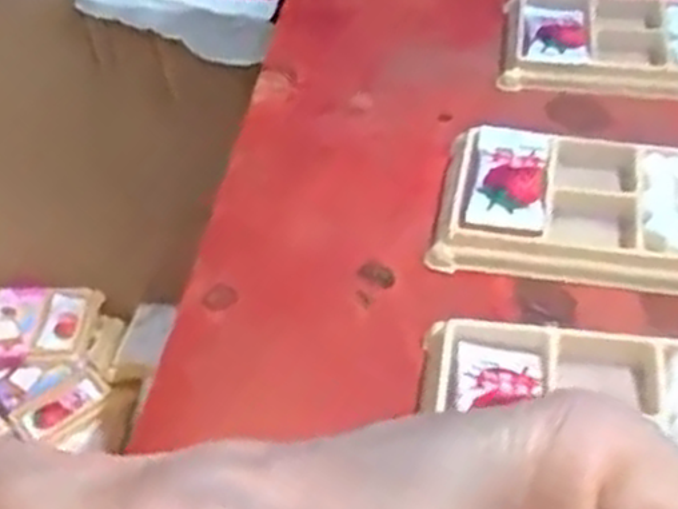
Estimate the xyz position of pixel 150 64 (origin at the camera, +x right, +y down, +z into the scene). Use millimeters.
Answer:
(-128, -128, 683)

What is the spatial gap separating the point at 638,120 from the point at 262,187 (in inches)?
6.91

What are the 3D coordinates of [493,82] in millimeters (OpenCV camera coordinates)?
(73, -81, 463)

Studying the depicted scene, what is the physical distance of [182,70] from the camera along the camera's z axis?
66.9 cm

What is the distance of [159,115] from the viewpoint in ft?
2.322

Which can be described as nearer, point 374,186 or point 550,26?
point 374,186

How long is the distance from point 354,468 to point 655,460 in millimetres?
41

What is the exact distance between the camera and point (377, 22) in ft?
1.666

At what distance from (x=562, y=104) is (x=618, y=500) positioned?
0.341m

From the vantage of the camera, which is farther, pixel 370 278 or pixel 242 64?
pixel 242 64

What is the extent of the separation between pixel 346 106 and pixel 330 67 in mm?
31

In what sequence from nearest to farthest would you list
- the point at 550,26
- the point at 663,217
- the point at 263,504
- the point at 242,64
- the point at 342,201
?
the point at 263,504
the point at 663,217
the point at 342,201
the point at 550,26
the point at 242,64

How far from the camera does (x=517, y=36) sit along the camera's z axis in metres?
0.452

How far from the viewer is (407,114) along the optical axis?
438 mm

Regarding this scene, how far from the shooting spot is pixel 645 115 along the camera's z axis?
0.444 m

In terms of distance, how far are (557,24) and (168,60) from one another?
294mm

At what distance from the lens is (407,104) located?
0.446 m

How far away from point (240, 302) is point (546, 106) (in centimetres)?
17.7

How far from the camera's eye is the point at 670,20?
1.555 ft

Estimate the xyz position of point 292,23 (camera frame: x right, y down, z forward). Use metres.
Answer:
(-0.023, -0.114, 0.494)

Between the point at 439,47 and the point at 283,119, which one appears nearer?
the point at 283,119

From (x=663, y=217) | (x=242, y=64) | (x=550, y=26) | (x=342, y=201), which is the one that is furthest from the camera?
(x=242, y=64)

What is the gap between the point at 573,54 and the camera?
1.452 ft
